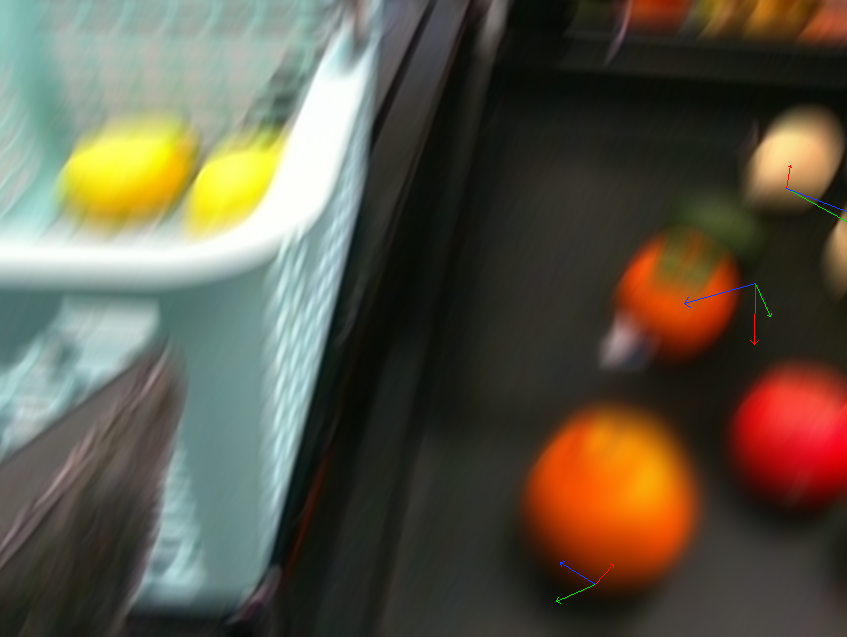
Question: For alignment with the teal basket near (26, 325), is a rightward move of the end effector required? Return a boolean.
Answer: false

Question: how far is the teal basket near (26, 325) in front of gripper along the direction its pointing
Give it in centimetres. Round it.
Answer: 11cm

